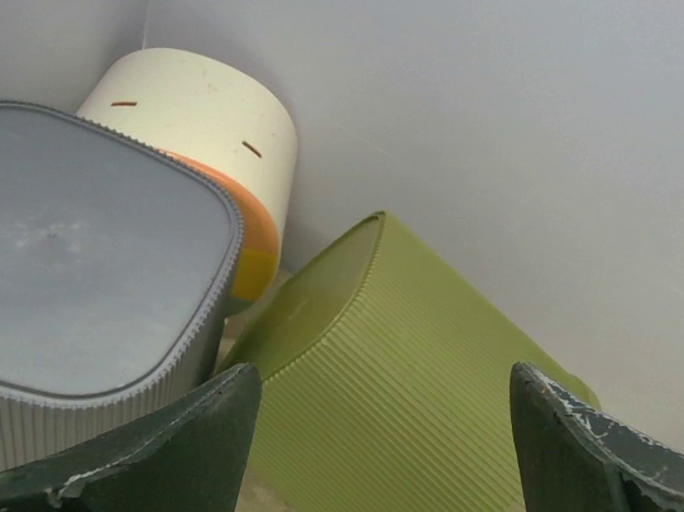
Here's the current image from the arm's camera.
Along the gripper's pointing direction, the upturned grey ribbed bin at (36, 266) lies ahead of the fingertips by 12.8 cm.
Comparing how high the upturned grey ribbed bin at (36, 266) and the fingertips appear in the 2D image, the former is higher.
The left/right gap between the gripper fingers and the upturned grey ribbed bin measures 20.5 cm left.
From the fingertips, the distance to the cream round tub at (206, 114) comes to 43.8 cm.
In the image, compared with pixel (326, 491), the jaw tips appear higher.
